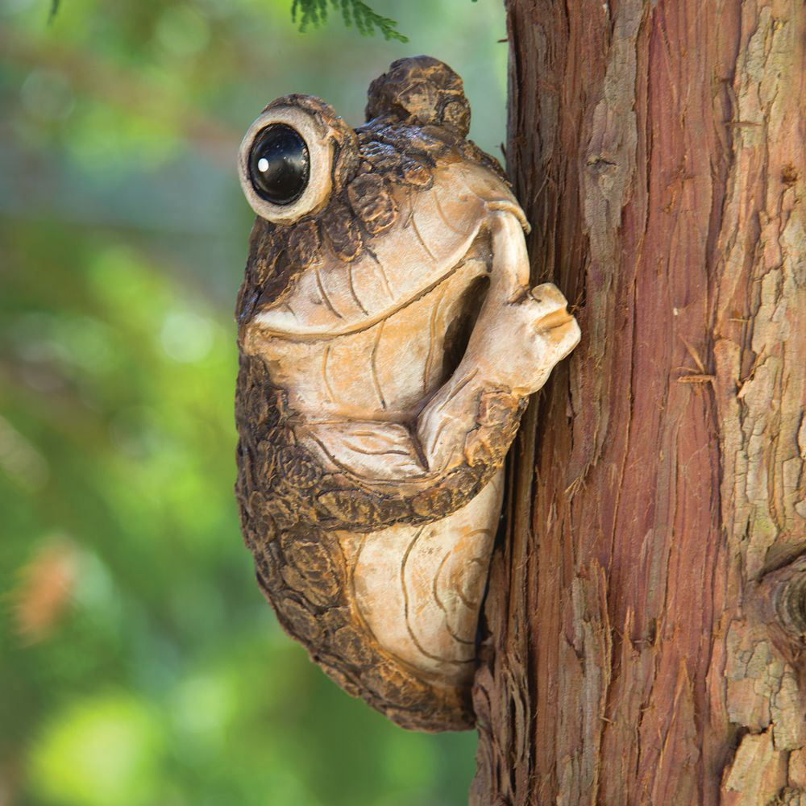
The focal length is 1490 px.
Question: The surface at 380,674: more than 100 cm from the lens or not? Return a boolean.
Answer: false

Question: Tell me the distance from the viewpoint to the frog figurine at 386,380. Roughly is fine. Reply in plain English.
Answer: The frog figurine at 386,380 appears at a camera distance of 53 cm.

Question: So how far away from us is the surface at 292,298 in this picture? Roughly is fine. Reply in plain English.
Answer: From the lens, the surface at 292,298 is about 53 cm away.

Question: Work out how far the surface at 737,152 is from the camera's viewpoint. Roughly is fine. Reply in plain English.
Answer: The distance between the lens and the surface at 737,152 is 50 cm.

Question: The surface at 589,2 is how far from the camera? Roughly is fine. Reply in plain English.
Answer: The depth at the surface at 589,2 is 53 cm.

Question: Report the point-to-point distance between the surface at 737,152 and the frog figurine at 386,380. Roughly is fine. Reply in plain English.
Answer: The vector from the surface at 737,152 to the frog figurine at 386,380 has a length of 14 cm.

